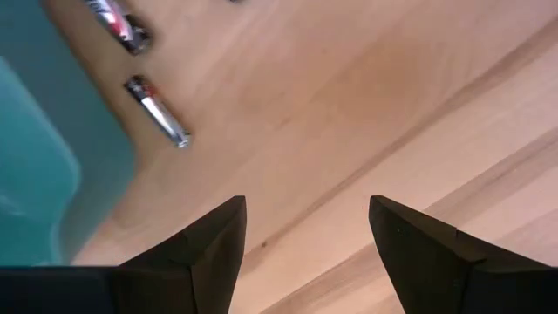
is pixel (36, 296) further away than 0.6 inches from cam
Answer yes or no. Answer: yes
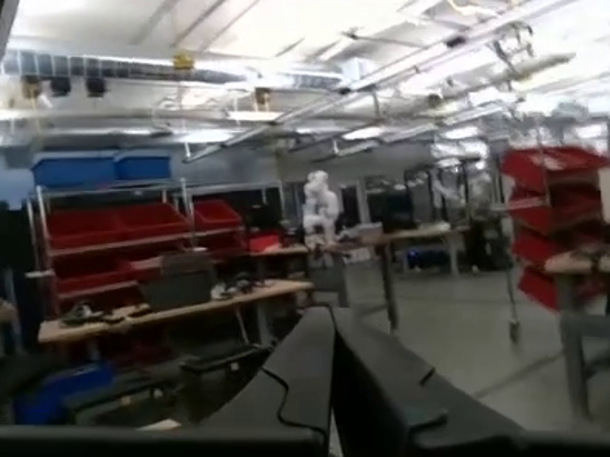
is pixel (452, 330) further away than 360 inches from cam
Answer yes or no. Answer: no
